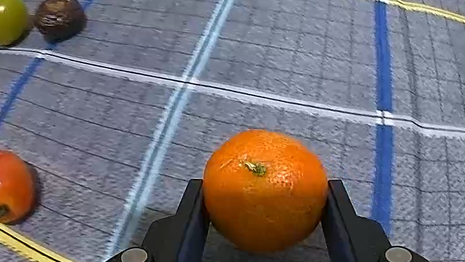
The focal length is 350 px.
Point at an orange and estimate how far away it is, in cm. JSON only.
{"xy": [264, 184], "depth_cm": 9.8}
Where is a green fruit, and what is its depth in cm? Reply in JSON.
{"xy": [7, 19], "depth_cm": 18.6}
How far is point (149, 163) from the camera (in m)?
0.154
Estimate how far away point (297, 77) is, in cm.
18.9
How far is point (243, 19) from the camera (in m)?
0.219
